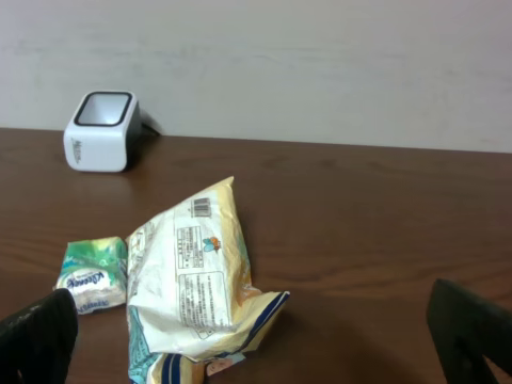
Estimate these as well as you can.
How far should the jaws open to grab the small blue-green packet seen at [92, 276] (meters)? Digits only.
0.052

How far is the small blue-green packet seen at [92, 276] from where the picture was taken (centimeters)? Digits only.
27.7

